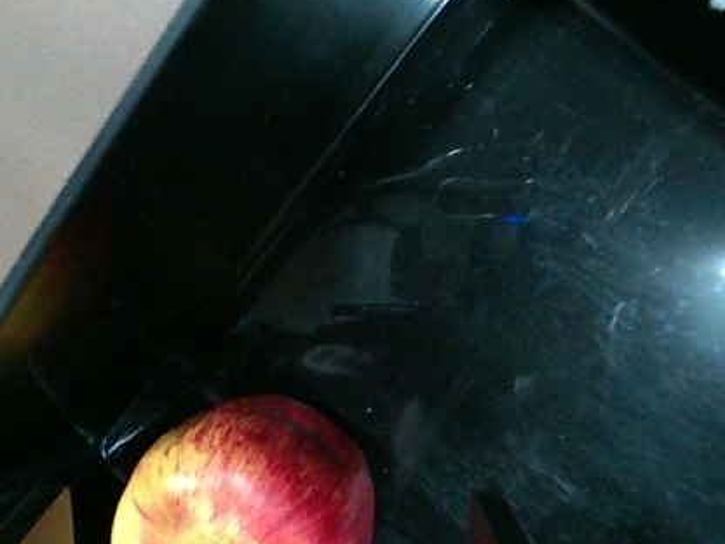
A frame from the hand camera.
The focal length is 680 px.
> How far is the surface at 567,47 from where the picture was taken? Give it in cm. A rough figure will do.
around 19 cm
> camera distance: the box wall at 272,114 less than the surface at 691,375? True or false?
true
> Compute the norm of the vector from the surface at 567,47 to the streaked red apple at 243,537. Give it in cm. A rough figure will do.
around 16 cm
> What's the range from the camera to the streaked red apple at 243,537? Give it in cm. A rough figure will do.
around 16 cm
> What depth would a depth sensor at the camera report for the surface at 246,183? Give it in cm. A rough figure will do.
around 18 cm
